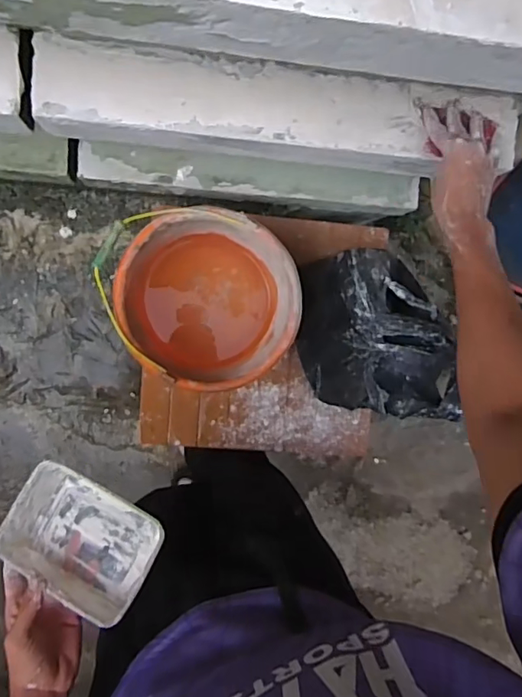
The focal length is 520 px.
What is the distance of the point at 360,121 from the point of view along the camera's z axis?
25.23 inches

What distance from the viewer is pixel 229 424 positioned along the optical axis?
98.8 centimetres

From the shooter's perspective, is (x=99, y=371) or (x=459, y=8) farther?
(x=99, y=371)

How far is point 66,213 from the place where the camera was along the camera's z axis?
4.322 ft

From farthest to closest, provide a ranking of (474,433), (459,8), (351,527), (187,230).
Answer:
(351,527) > (187,230) > (474,433) > (459,8)

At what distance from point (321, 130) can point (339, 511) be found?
1.129 m

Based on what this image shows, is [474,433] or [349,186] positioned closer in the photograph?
[474,433]

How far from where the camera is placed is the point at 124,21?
378 millimetres

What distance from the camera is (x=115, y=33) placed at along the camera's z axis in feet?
1.297

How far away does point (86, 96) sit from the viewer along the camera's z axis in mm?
592

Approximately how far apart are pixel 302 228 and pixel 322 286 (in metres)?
0.156

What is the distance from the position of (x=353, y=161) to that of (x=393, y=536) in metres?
1.180

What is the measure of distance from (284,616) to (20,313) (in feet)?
3.543

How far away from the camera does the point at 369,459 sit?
1.517 metres

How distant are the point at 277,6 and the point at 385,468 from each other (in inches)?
53.01

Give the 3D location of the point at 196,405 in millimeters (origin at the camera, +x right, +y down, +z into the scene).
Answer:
(-122, 108, 978)

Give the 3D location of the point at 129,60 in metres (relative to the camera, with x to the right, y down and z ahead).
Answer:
(-0.151, -0.332, 0.596)

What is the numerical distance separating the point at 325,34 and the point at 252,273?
0.551 m

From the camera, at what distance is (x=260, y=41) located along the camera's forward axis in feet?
1.307

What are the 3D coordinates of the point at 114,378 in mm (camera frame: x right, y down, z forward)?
(-390, 80, 1377)

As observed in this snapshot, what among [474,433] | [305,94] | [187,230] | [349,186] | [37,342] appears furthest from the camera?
[37,342]

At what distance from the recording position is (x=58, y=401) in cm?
136.0

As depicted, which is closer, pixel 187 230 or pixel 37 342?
pixel 187 230
